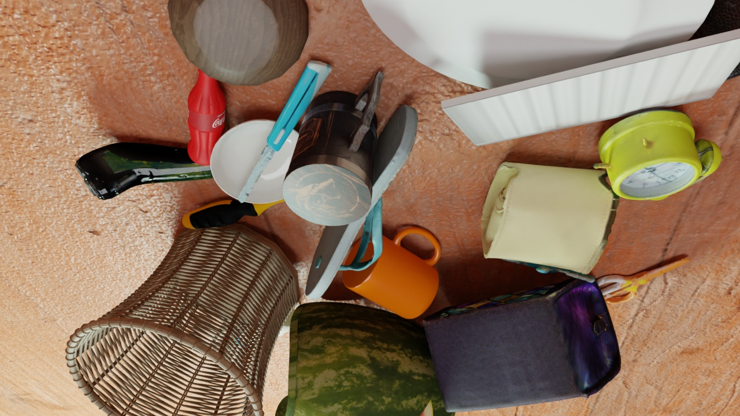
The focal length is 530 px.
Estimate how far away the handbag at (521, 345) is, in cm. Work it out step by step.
Opposite edges: (434, 369), (614, 328)
Physical size across the view ≈ 23.8 cm
Apparent size = √((614 - 434)² + (369 - 328)²) = 185 px
Distance = focal length · physical size / apparent size = 530 · 23.8 / 185 = 68.2 cm
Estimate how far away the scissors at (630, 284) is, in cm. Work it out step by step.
Opposite edges: (596, 282), (689, 260)
Physical size across the view ≈ 12.3 cm
Apparent size = √((689 - 596)² + (282 - 260)²) = 96 px
Distance = focal length · physical size / apparent size = 530 · 12.3 / 96 = 67.9 cm
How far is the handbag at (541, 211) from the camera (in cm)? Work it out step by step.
Opposite edges: (481, 218), (614, 218)
Physical size across the view ≈ 14.2 cm
Apparent size = 614 - 481 = 133 px
Distance = focal length · physical size / apparent size = 530 · 14.2 / 133 = 56.6 cm
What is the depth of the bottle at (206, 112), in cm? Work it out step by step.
Opposite edges: (202, 71), (202, 165)
Physical size across the view ≈ 9.3 cm
Apparent size = 165 - 71 = 94 px
Distance = focal length · physical size / apparent size = 530 · 9.3 / 94 = 52.4 cm
